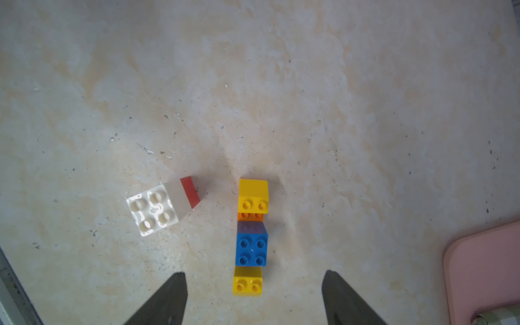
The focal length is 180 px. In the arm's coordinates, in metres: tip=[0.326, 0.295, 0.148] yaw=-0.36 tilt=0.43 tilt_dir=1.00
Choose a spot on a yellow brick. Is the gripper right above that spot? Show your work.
Yellow brick: pixel (253, 192)
Going straight down, the gripper lands at: (247, 211)
Offset right in the picture ~ 0.005 m
Offset up in the picture ~ 0.024 m
Picture right, in the arm's axes = (cos(yaw), sin(yaw)) = (cos(-0.36), sin(-0.36)) = (0.936, -0.352)
Picture up, in the arm's axes = (-sin(yaw), cos(yaw)) = (0.352, 0.936)
Move = offset right * picture right + offset up * picture up = 0.005 * (0.936, -0.352) + 0.024 * (0.352, 0.936) = (0.013, 0.021) m
Goal = tip + move = (0.326, 0.295) + (0.013, 0.021) = (0.339, 0.316) m
Distance to move = sqrt(0.013**2 + 0.021**2) = 0.025 m
Lined up (within 0.02 m)? 0.025 >= 0.02, so no
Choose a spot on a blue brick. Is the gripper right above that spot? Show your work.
Blue brick: pixel (252, 233)
Going straight down, the gripper lands at: (247, 211)
Offset right in the picture ~ 0.002 m
Offset up in the picture ~ -0.012 m
Picture right, in the arm's axes = (cos(yaw), sin(yaw)) = (cos(-0.36), sin(-0.36)) = (0.936, -0.352)
Picture up, in the arm's axes = (-sin(yaw), cos(yaw)) = (0.352, 0.936)
Move = offset right * picture right + offset up * picture up = 0.002 * (0.936, -0.352) + (-0.012) * (0.352, 0.936) = (-0.002, -0.012) m
Goal = tip + move = (0.326, 0.295) + (-0.002, -0.012) = (0.324, 0.283) m
Distance to move = sqrt((-0.002)**2 + (-0.012)**2) = 0.012 m
Lined up (within 0.02 m)? 0.012 < 0.02, so yes
